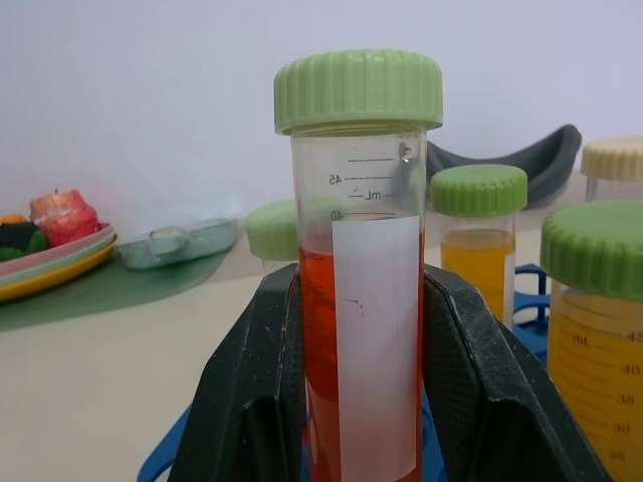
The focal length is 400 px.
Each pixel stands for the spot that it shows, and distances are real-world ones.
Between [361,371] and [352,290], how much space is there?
17 mm

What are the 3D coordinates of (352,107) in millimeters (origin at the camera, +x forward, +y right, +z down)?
(68, 5, -23)

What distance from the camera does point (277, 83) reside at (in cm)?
7.7

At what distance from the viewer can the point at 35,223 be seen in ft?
1.566

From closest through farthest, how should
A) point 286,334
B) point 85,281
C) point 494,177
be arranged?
point 286,334, point 494,177, point 85,281

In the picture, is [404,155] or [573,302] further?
[573,302]

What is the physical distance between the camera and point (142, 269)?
1.502 feet

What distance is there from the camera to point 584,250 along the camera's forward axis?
9.0cm

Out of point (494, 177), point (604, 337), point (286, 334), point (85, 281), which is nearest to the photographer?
point (286, 334)

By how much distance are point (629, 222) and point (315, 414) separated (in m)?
0.087

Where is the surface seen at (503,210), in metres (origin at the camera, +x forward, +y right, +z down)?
(0.148, 0.067, -0.012)

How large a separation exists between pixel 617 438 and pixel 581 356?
2.4 cm

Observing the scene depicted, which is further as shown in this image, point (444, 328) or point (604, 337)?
point (604, 337)

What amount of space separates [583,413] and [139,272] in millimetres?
444

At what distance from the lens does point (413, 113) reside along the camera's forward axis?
0.071 metres

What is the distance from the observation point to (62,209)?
1.598 feet

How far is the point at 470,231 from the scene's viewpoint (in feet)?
0.502

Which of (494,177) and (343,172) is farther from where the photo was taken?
(494,177)

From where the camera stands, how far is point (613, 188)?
165 mm

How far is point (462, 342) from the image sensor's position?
6.5 cm

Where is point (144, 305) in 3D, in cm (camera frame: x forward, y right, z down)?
(37.4, -16.7, 5.9)

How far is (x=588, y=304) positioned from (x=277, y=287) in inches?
2.95
